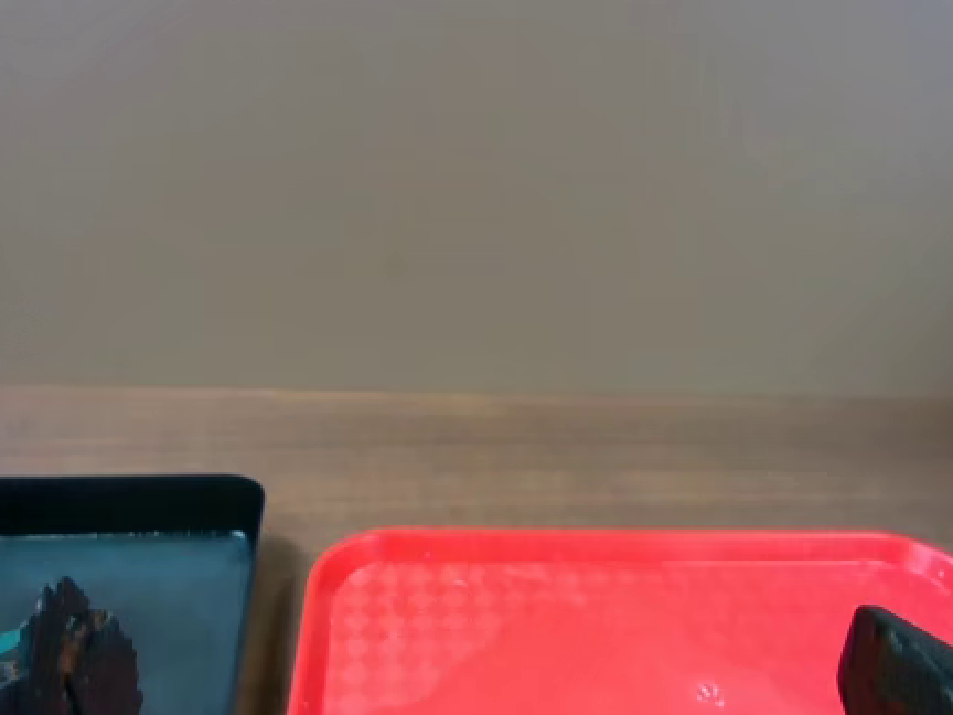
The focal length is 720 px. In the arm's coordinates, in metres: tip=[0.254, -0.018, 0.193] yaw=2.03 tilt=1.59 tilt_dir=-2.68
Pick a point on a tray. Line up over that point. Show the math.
Tray: at (148, 537)
Where the gripper would land: below the picture
Gap right in the picture ~ -0.178 m
Gap up in the picture ~ 0.269 m
Picture right, in the arm's axes = (cos(yaw), sin(yaw)) = (cos(2.03), sin(2.03)) = (-0.443, 0.896)
Picture up, in the arm's axes = (-sin(yaw), cos(yaw)) = (-0.896, -0.443)
Move = gap right * picture right + gap up * picture up = -0.178 * (-0.443, 0.896) + 0.269 * (-0.896, -0.443) = (-0.162, -0.279) m
Goal = tip + move = (0.254, -0.018) + (-0.162, -0.279) = (0.092, -0.297) m
Length of the move = sqrt((-0.162)**2 + (-0.279)**2) = 0.323 m
Lined up before moving (within 0.02 m)? 0.323 >= 0.02, so no
